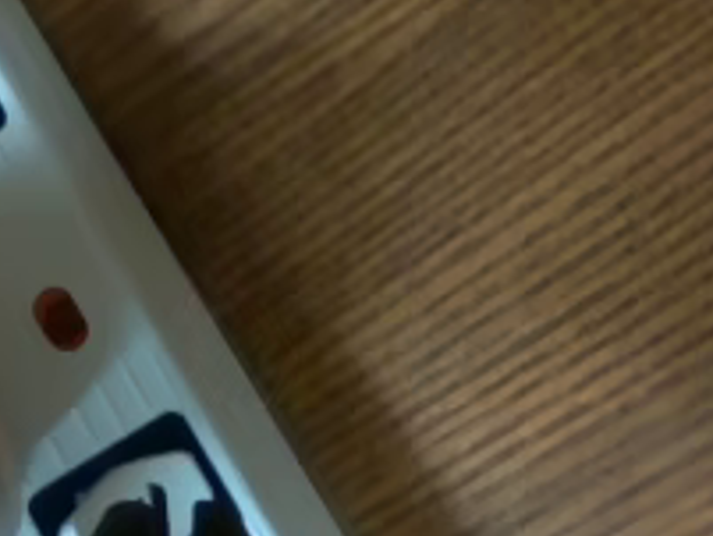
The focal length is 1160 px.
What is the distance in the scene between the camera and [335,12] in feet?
0.468

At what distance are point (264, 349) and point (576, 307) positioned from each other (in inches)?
1.51

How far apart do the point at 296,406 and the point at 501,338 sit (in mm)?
27

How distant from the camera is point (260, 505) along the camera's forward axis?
0.131m

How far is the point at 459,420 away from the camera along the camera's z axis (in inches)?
5.64

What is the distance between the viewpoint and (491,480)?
143 mm

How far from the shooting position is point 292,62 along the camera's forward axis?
0.145 metres

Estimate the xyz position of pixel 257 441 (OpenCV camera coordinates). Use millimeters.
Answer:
(-12, 20, 138)

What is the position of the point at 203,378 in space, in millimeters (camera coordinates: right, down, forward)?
(-18, 13, 135)

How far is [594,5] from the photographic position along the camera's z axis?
135mm

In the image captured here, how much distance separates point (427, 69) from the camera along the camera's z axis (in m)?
0.141

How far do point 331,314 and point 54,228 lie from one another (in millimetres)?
36

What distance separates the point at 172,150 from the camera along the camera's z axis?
5.88 inches

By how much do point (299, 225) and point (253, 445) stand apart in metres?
0.028

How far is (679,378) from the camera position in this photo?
0.137 m

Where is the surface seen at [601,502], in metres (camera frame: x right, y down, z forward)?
(0.027, 0.026, 0.140)
